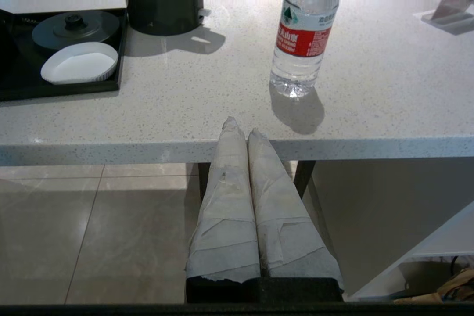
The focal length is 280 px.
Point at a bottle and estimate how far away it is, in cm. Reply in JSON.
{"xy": [307, 14], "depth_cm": 28.9}
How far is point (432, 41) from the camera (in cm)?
46.1
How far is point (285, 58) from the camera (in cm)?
34.0
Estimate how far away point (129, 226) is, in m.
1.19
